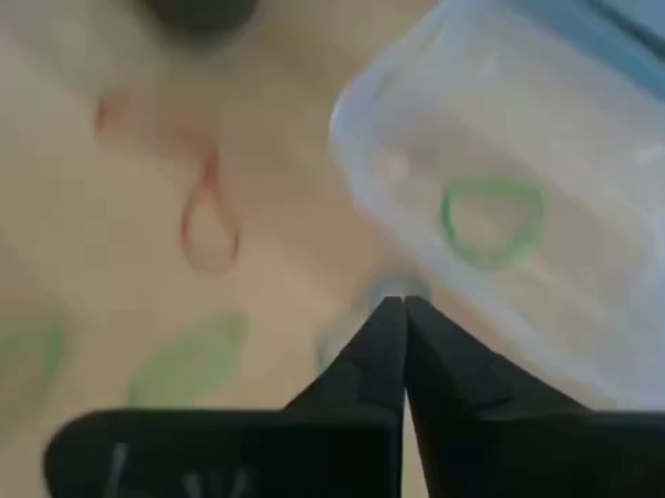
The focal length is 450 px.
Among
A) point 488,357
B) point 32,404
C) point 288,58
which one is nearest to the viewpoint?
point 488,357

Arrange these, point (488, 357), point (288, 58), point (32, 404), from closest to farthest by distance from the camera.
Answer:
1. point (488, 357)
2. point (32, 404)
3. point (288, 58)

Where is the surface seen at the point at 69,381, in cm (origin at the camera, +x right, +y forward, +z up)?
(-14.3, 24.9, -7.2)

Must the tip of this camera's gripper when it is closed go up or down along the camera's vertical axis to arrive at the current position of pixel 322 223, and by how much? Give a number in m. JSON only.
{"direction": "up", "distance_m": 0.033}

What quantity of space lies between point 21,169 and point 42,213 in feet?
0.105

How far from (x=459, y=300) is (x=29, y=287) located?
24.6cm

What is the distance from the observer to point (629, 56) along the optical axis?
0.971ft

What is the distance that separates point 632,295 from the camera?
26.3 cm

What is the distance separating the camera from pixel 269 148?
0.280 meters

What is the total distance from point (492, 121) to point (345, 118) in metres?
0.095

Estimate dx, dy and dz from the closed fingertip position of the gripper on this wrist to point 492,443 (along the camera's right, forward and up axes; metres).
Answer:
(0.005, -0.057, -0.006)

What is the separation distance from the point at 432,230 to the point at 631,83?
17.4 cm

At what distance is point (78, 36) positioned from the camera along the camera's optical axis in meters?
0.294

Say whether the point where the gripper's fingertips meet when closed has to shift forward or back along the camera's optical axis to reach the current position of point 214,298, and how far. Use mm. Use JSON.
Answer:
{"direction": "forward", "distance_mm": 151}

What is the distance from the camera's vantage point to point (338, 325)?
0.257 m

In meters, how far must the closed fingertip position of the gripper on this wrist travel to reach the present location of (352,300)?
0.152

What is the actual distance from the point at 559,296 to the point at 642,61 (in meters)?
0.177

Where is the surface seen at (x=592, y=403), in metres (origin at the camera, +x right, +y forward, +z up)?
(0.148, 0.249, -0.088)

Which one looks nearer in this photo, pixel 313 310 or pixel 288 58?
pixel 313 310

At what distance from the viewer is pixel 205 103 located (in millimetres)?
286

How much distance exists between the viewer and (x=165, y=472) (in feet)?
0.116

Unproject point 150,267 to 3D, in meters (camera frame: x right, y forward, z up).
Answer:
(-0.105, 0.263, -0.011)

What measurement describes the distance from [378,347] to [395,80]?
251 mm

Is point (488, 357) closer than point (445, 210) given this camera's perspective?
Yes

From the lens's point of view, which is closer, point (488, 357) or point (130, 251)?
point (488, 357)

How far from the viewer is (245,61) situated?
292 mm

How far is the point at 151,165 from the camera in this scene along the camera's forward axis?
0.276 m
